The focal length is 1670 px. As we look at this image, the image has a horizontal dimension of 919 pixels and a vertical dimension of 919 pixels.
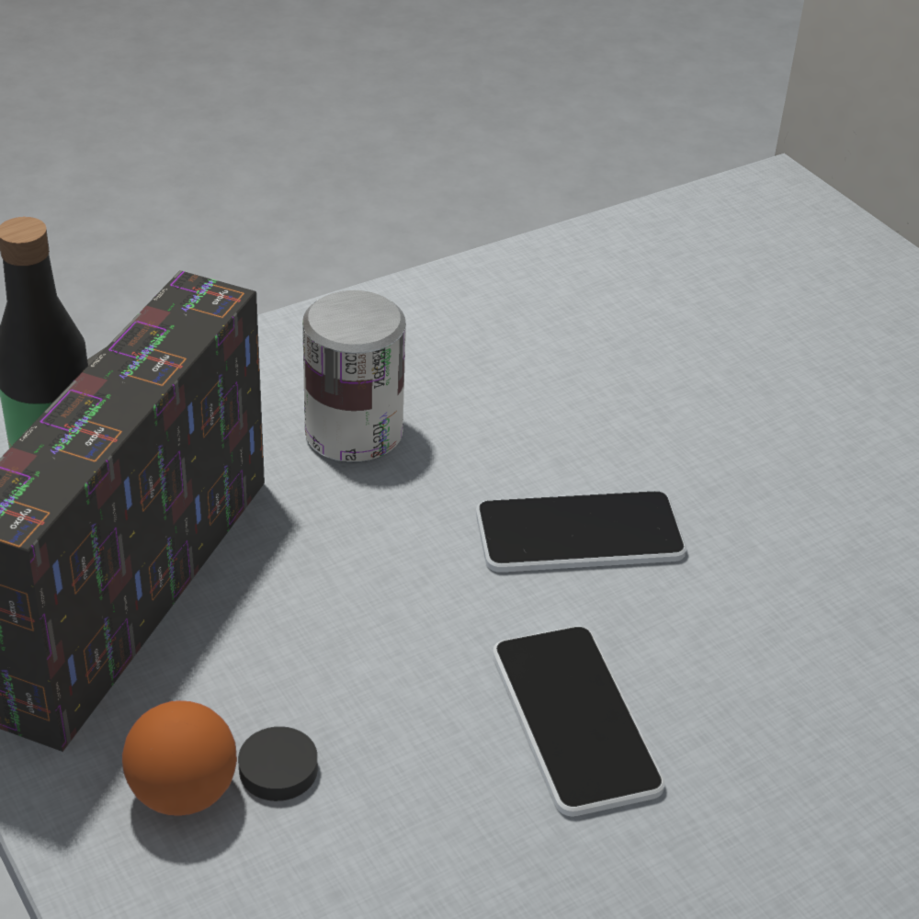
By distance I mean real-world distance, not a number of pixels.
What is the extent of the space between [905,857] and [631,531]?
0.997 feet

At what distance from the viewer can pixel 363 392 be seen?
47.01 inches

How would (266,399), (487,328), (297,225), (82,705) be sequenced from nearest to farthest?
1. (82,705)
2. (266,399)
3. (487,328)
4. (297,225)

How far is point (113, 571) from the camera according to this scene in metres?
1.020

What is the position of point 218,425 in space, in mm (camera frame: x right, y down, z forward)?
(-160, -22, 1110)

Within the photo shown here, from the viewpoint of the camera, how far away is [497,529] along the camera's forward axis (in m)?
1.181

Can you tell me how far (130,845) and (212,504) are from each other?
0.256 meters

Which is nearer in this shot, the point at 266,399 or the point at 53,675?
the point at 53,675

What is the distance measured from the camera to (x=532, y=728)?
1.045 meters

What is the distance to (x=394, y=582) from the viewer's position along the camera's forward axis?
1149mm

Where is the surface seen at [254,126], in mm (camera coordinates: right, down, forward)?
(-381, -618, 3095)

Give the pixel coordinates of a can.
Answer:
(354,375)

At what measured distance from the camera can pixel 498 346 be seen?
136.0 cm

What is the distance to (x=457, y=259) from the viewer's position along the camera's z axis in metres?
1.452

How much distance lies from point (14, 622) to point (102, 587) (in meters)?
0.068

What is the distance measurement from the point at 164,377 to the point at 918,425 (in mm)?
607

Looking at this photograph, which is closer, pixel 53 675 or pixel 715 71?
pixel 53 675

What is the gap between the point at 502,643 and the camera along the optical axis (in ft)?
3.602

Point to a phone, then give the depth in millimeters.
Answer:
[579, 531], 1183 millimeters
